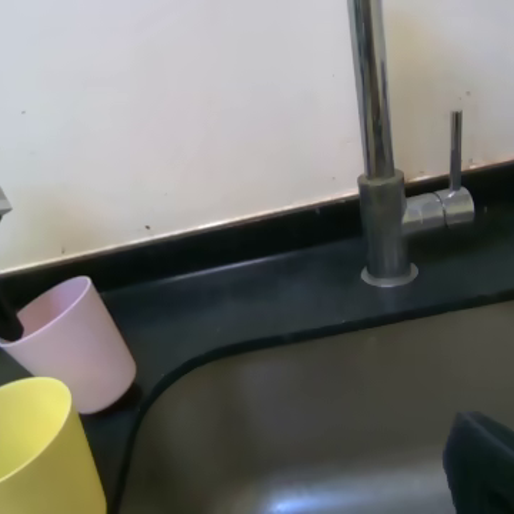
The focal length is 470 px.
If this photo were flipped upside down, would the pink cup @ x=70, y=349 appear below the yellow cup @ x=42, y=479?
yes
If the robot was trying to centre the faucet, did its aim overshoot to the left?
yes
To have a horizontal scan of the image reach the faucet before the pink cup @ x=70, y=349, should it begin at the right or left edge?
right
Moving straight at a fixed speed, which of the yellow cup @ x=42, y=479 or the pink cup @ x=70, y=349 would take the camera fewer seconds to touch?
the yellow cup
To centre the yellow cup @ x=42, y=479 in the next shot, should the wrist yaw right or left?
left
If the camera faces along -z, as in OpenGL, which would have the smaller z coordinate, the faucet or the yellow cup @ x=42, y=479?
the faucet
